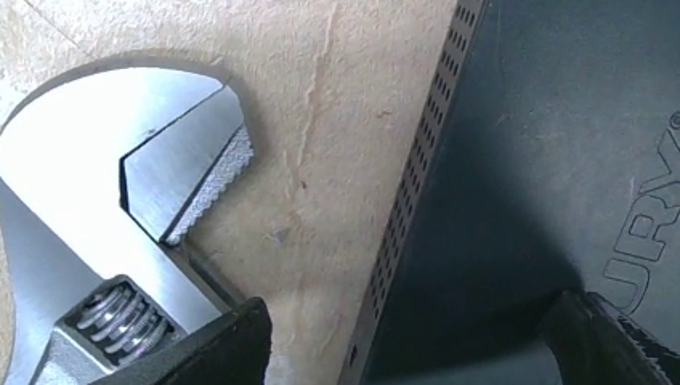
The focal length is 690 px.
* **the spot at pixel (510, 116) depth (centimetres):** 12.9
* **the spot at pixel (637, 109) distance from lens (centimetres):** 12.9
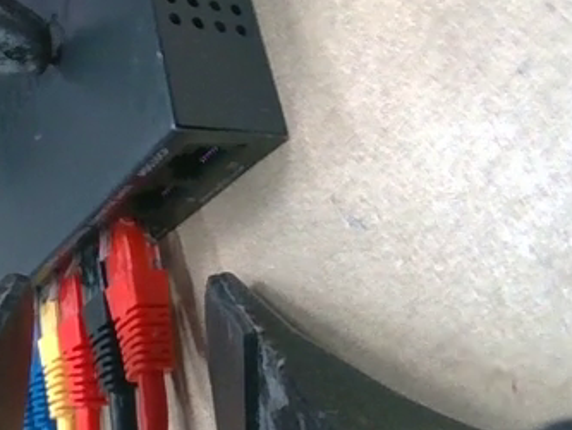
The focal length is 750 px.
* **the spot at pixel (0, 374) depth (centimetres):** 9.8
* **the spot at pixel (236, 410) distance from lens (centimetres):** 10.8
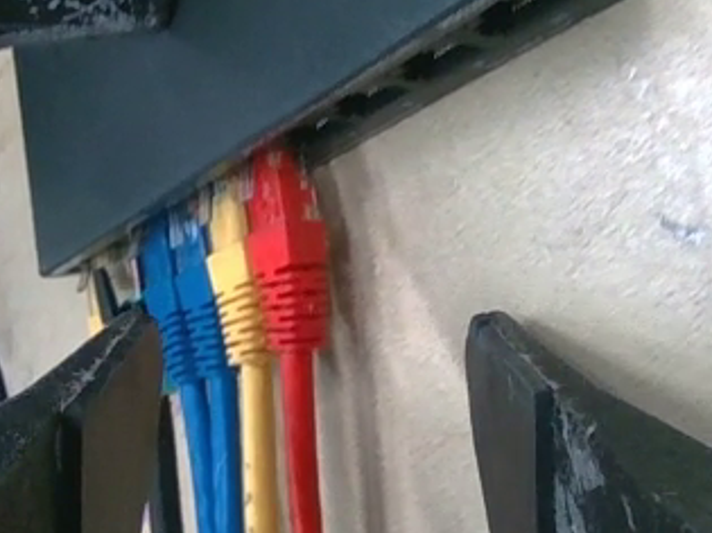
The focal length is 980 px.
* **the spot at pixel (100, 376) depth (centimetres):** 11.3
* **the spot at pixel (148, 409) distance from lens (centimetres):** 13.5
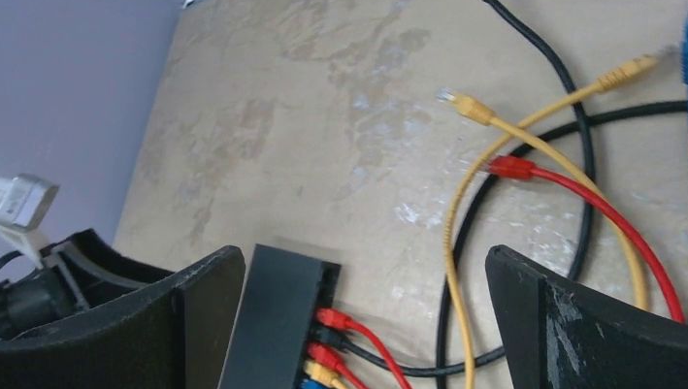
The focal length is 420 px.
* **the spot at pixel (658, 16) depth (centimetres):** 24.8
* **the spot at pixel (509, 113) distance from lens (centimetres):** 29.9
